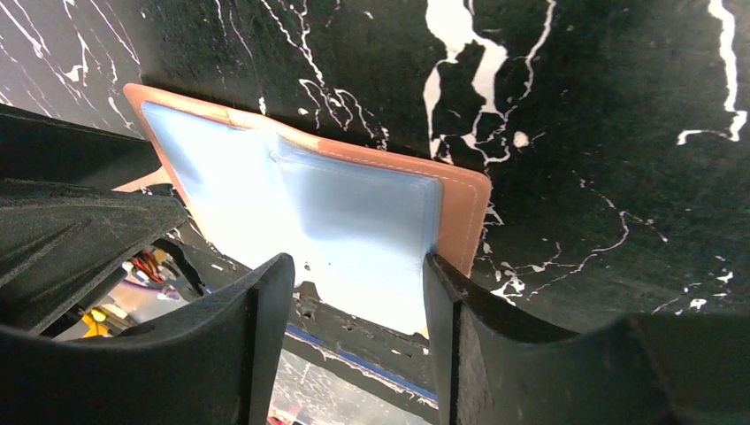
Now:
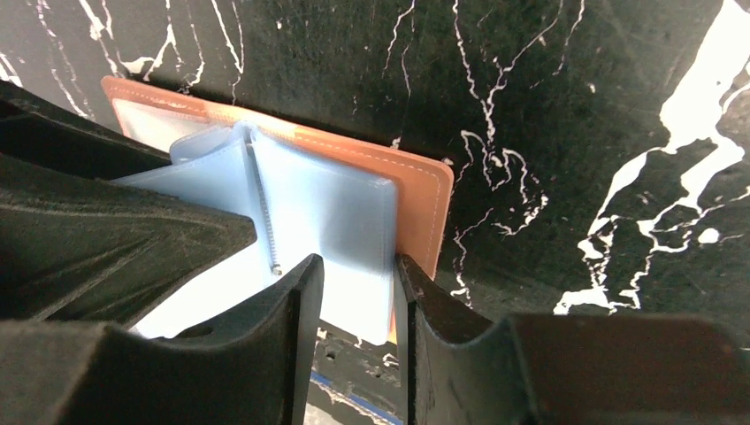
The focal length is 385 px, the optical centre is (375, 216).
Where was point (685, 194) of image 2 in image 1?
[484, 101]
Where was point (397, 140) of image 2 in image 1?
[262, 100]
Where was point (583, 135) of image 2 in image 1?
[383, 61]
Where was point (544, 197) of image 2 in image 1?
[383, 129]
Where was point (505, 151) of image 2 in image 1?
[337, 91]
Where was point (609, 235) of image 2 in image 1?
[447, 155]
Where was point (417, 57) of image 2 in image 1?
[240, 19]
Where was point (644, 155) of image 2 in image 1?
[435, 69]
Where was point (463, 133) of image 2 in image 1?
[301, 81]
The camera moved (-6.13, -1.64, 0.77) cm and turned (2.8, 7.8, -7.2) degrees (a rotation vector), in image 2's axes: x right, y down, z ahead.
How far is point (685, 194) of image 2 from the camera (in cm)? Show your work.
Match in image 1: (484, 101)
Lens distortion: small
With the camera's turn undone = (484, 101) rotated by (-2.8, -7.8, 7.2) degrees = (440, 135)
Disparity in x = 440 - 685 = -245 px
Pixels from centre = 440 - 375 = 65 px
Depth = (focal length * move right - pixels from centre * move ahead) / disparity = (385 * (-6.13) - 65 * 0.77) / (-245) = (-2360.05 - 50.05) / (-245) = -2410.1 / (-245) = 9.8 cm
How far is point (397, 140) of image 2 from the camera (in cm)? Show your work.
Match in image 1: (262, 100)
Lens distortion: small
With the camera's turn undone = (262, 100) rotated by (-2.8, -7.8, 7.2) degrees = (220, 98)
Disparity in x = 220 - 397 = -177 px
Pixels from centre = 220 - 375 = -155 px
Depth = (focal length * move right - pixels from centre * move ahead) / disparity = (385 * (-6.13) - (-155) * 0.77) / (-177) = (-2360.05 - (-119.35)) / (-177) = -2240.7 / (-177) = 12.7 cm
